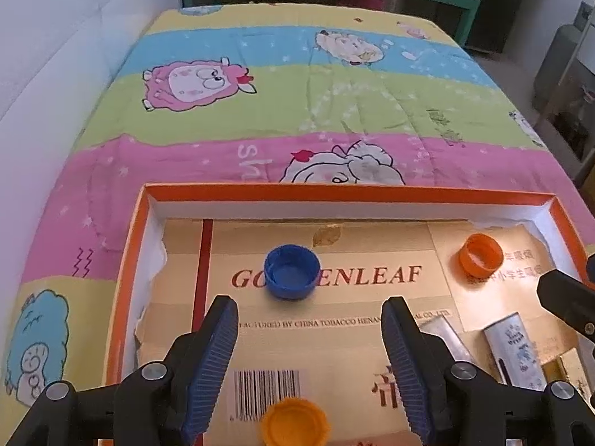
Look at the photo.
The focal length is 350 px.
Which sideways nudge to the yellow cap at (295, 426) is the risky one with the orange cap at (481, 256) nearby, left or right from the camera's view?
right
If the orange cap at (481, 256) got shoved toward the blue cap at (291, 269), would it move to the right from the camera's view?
no
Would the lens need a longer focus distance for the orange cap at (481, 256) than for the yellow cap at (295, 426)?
yes
